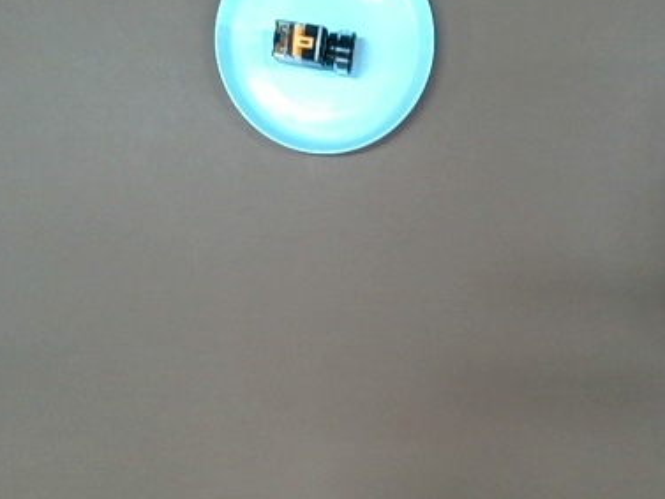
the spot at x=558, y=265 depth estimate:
23.8 inches.
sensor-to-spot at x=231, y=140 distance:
24.6 inches.
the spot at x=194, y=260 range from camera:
25.1 inches.
